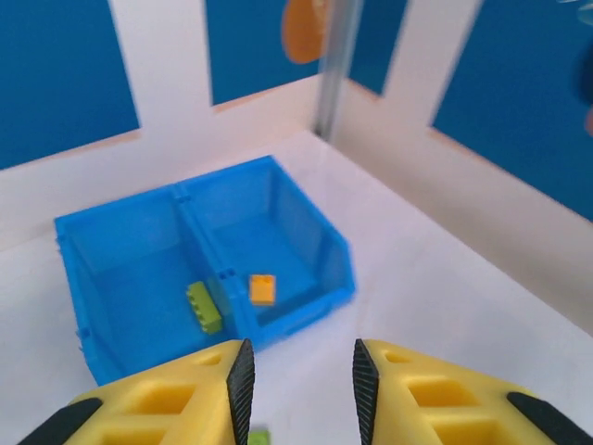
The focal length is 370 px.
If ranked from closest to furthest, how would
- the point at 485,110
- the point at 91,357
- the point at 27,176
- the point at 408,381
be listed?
the point at 408,381, the point at 91,357, the point at 27,176, the point at 485,110

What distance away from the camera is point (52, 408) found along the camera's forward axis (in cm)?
39.9

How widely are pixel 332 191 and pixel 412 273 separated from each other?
217mm

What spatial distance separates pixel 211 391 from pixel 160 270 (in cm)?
50.1

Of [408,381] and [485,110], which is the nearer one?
[408,381]

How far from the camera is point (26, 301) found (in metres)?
0.48

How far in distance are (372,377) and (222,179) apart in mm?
481

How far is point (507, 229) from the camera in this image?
0.61 m

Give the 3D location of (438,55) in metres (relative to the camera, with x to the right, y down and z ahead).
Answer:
(0.228, -0.269, 0.583)

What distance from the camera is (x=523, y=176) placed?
55.7cm

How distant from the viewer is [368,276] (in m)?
0.56

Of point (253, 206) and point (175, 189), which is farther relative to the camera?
point (253, 206)

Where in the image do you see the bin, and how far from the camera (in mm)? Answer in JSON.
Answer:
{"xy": [326, 271], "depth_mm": 510}

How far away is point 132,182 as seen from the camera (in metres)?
0.61

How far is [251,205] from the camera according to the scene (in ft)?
1.96

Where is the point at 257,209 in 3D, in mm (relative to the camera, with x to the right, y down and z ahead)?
(-67, -22, 610)

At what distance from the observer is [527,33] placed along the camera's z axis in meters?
0.48
